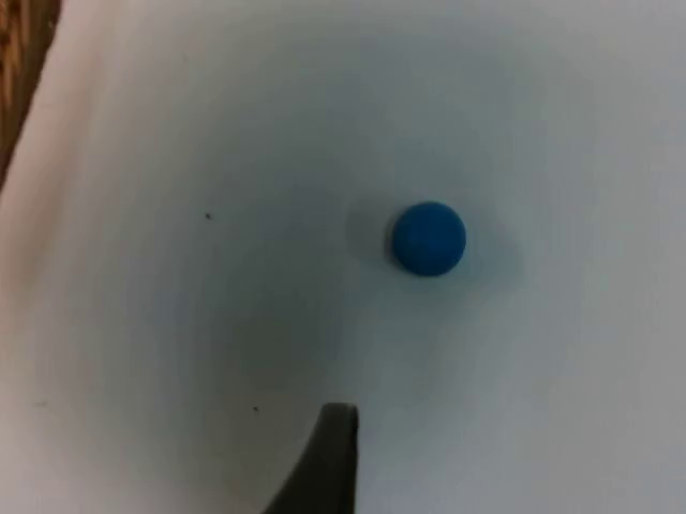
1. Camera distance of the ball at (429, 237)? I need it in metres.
0.369 m
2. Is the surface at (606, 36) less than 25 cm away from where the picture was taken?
No
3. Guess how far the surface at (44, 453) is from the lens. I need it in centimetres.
37.9 cm
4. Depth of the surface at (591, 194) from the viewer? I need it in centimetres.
41.2 cm
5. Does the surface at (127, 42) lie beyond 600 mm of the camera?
No
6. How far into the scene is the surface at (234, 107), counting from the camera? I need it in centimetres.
42.0 cm
